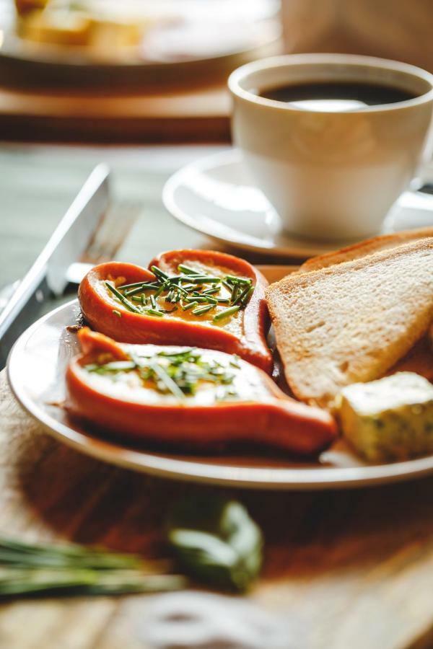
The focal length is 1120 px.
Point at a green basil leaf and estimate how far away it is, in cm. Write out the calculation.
Pixel: (216, 541)
Edges: (177, 505), (255, 577)
Apparent span = √((255 − 177)² + (577 − 505)²) = 106 px
Real span ≈ 3.7 cm
Depth = focal length × real span / apparent span = 1120 × 3.7 / 106 = 39.1 cm
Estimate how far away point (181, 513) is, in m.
0.398
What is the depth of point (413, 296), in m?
0.498
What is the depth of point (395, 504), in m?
0.424
